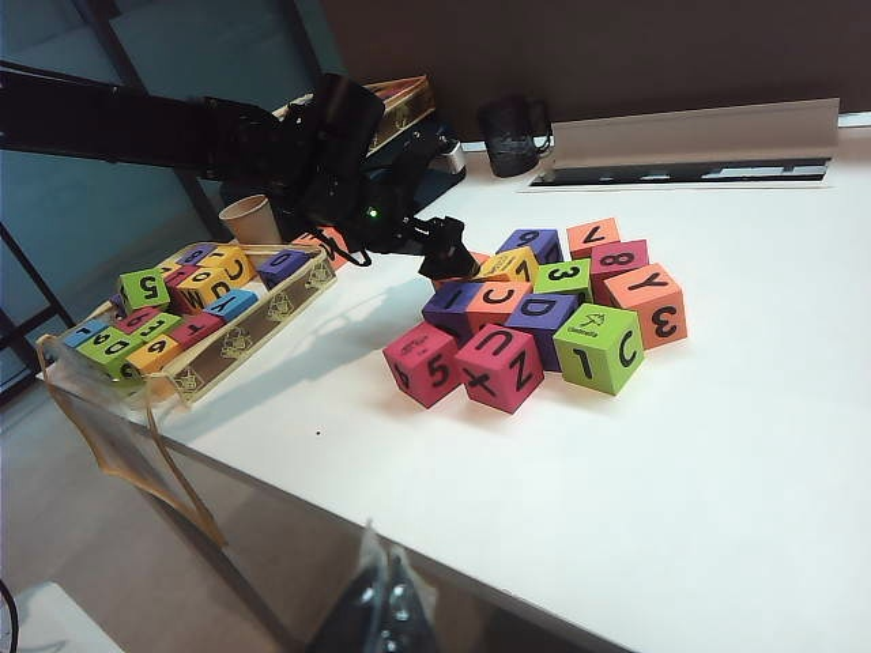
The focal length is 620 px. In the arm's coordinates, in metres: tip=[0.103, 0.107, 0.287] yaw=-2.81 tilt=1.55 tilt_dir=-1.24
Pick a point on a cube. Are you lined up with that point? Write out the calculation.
Cube: at (497, 363)
Going straight down, the gripper lands: below the picture
Error right in the picture: about -0.020 m
Error up in the picture: about 0.350 m
Picture right, in the arm's axes = (cos(yaw), sin(yaw)) = (cos(-2.81), sin(-2.81)) = (-0.946, -0.326)
Picture up, in the arm's axes = (-sin(yaw), cos(yaw)) = (0.326, -0.946)
Move = error right * picture right + error up * picture up = -0.020 * (-0.946, -0.326) + 0.350 * (0.326, -0.946) = (0.133, -0.325) m
Goal = tip + move = (0.103, 0.107) + (0.133, -0.325) = (0.236, -0.218) m
Distance to move = sqrt(0.133^2 + (-0.325)^2) = 0.351 m
Lined up (within 0.02 m)? 0.351 >= 0.02, so no
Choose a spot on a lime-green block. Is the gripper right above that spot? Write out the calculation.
Lime-green block: at (600, 350)
Going straight down, the gripper lands: below the picture
Error right in the picture: about 0.062 m
Error up in the picture: about 0.340 m
Picture right, in the arm's axes = (cos(yaw), sin(yaw)) = (cos(-2.81), sin(-2.81)) = (-0.946, -0.326)
Picture up, in the arm's axes = (-sin(yaw), cos(yaw)) = (0.326, -0.946)
Move = error right * picture right + error up * picture up = 0.062 * (-0.946, -0.326) + 0.340 * (0.326, -0.946) = (0.052, -0.342) m
Goal = tip + move = (0.103, 0.107) + (0.052, -0.342) = (0.155, -0.235) m
Distance to move = sqrt(0.052^2 + (-0.342)^2) = 0.346 m
Lined up (within 0.02 m)? 0.346 >= 0.02, so no
